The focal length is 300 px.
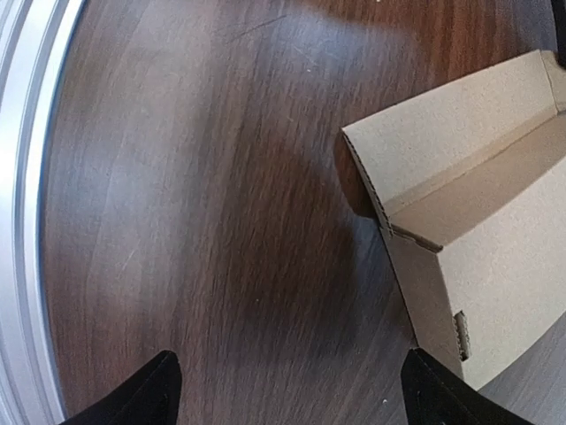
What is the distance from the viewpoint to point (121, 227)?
5.03 inches

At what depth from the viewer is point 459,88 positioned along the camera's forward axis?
142 mm

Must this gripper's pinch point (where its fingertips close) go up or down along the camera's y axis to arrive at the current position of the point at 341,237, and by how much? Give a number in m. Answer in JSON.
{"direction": "up", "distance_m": 0.041}

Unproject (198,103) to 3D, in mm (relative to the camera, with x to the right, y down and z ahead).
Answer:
(-40, -49, 126)

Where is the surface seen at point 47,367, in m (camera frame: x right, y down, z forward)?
(-0.148, 0.096, 0.126)

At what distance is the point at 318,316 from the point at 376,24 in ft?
0.516

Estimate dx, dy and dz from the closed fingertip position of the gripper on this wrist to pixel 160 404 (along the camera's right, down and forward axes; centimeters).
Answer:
(-4.2, 0.7, -1.6)

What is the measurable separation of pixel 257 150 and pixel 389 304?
4.14 inches

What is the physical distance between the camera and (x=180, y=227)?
135 mm

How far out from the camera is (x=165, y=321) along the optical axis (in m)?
0.137

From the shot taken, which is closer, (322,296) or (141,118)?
(141,118)

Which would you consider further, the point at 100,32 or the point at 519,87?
the point at 519,87

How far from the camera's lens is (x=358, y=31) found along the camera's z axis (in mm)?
134

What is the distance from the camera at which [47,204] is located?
0.384ft

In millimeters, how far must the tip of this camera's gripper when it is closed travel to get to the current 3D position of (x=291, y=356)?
62

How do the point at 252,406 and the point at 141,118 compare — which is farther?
the point at 252,406

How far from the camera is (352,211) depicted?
5.69 inches

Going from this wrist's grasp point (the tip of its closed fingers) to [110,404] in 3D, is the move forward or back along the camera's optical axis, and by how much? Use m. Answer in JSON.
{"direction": "back", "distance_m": 0.036}

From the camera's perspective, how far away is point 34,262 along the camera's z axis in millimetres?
115

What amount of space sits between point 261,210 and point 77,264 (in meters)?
0.100

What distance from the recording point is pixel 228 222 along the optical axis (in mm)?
140

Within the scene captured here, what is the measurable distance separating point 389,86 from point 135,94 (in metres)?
0.126

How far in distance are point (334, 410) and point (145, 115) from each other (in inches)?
7.60

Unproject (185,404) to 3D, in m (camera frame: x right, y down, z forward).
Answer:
(-0.060, 0.113, 0.144)

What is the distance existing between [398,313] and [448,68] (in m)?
0.142
